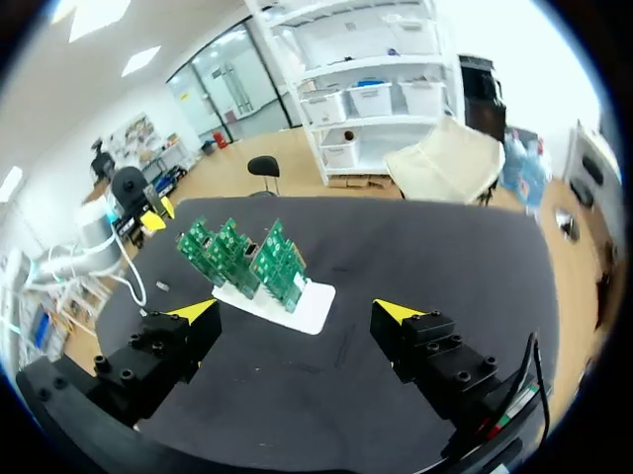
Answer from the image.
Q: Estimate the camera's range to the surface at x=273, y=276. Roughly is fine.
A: 22 cm
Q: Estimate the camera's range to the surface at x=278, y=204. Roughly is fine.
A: 51 cm
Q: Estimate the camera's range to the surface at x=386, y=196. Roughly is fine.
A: 150 cm
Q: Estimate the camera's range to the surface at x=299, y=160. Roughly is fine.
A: 235 cm
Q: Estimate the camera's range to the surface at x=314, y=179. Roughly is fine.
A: 196 cm
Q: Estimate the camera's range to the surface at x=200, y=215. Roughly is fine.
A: 62 cm
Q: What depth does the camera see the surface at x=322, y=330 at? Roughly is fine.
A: 27 cm
